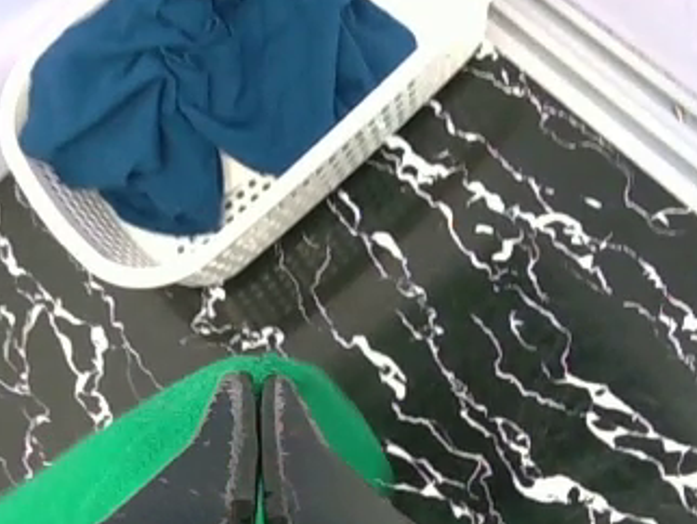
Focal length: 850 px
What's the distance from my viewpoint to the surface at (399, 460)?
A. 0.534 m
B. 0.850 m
A
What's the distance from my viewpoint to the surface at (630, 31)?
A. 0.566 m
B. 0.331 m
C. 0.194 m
A
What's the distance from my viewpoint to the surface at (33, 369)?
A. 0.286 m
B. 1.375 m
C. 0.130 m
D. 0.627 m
D
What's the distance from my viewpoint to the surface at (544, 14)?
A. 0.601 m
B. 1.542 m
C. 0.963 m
A
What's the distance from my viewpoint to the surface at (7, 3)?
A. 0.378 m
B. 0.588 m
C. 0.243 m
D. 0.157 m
B
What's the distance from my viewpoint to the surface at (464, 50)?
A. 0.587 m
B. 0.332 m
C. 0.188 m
A
